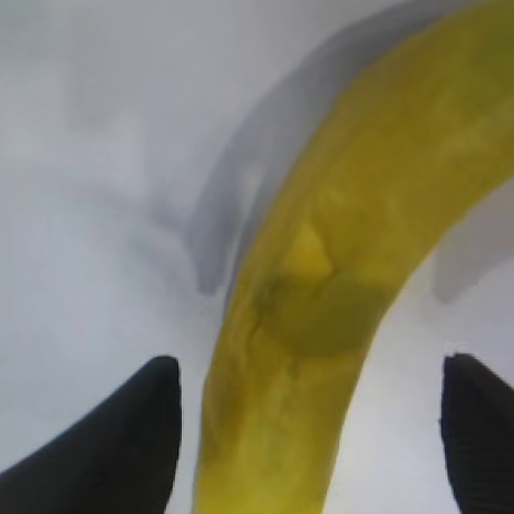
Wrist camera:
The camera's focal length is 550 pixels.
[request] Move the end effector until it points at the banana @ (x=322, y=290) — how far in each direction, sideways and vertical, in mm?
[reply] right by 2 mm / up by 27 mm
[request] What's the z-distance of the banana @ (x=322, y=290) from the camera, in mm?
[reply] about 108 mm
